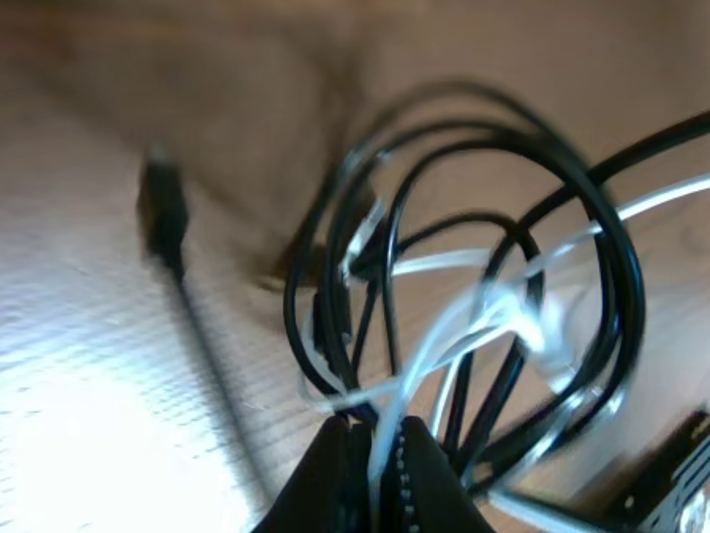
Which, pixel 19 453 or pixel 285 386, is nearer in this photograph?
pixel 19 453

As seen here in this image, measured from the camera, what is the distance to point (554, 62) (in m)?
0.275

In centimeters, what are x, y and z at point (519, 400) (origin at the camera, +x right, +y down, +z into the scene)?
(10.3, 8.4, 31.6)

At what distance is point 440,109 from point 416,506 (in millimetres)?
207

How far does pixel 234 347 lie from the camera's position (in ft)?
0.677

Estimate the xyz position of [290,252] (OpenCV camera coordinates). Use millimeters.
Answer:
(-26, -6, 211)

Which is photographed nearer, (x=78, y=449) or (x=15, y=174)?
(x=15, y=174)

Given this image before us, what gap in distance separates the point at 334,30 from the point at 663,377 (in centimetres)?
40.0

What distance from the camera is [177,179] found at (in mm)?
182

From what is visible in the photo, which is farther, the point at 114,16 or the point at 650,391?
the point at 650,391

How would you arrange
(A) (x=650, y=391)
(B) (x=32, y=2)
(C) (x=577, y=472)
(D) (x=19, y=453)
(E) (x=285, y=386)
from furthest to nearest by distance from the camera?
(A) (x=650, y=391) → (C) (x=577, y=472) → (E) (x=285, y=386) → (D) (x=19, y=453) → (B) (x=32, y=2)

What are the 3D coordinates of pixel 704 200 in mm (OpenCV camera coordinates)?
(286, -54, 406)

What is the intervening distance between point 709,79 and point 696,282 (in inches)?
6.51

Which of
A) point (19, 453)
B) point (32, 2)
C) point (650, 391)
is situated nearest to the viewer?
point (32, 2)

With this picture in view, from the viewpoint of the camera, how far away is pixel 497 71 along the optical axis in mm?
254

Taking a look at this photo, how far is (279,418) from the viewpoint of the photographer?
22.4cm

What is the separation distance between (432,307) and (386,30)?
13.2cm

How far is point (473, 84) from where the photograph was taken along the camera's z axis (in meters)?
0.247

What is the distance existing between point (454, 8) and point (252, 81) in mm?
106

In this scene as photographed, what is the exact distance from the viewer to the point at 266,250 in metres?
0.205

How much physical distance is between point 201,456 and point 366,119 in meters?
0.154

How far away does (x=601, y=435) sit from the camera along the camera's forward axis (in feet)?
1.268

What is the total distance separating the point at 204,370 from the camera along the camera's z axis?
201 millimetres
